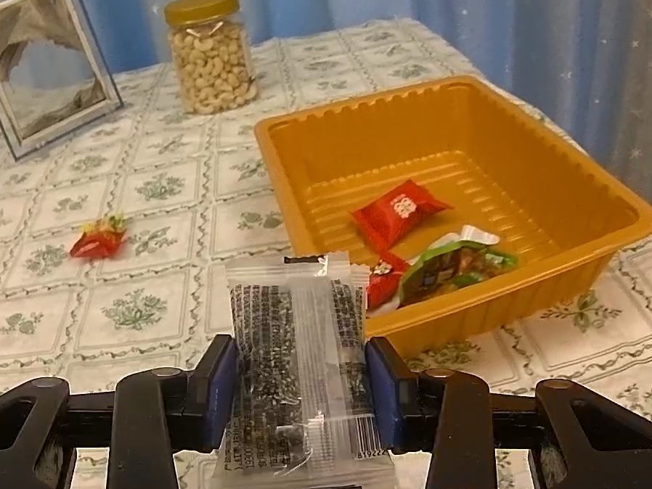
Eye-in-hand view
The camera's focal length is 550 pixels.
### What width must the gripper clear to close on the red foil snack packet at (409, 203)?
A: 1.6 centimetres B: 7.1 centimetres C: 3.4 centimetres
C: 3.4 centimetres

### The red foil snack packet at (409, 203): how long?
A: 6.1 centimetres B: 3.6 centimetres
A: 6.1 centimetres

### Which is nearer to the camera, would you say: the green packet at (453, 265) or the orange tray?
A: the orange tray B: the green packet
B: the green packet

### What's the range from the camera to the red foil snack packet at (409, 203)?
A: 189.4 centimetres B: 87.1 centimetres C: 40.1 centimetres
C: 40.1 centimetres

